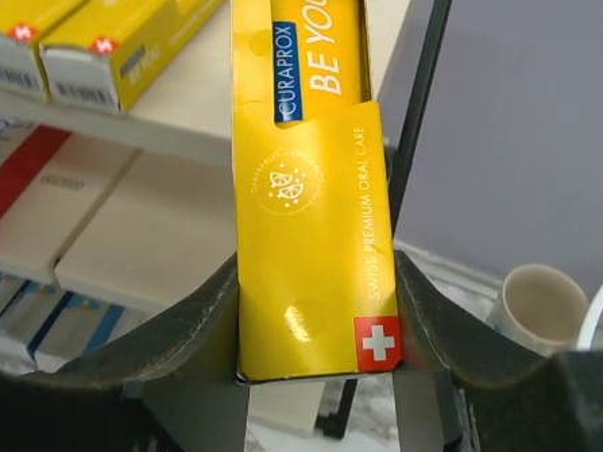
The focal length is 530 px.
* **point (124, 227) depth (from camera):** 18.6in
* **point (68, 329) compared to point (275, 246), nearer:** point (275, 246)
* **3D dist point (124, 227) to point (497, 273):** 19.3in
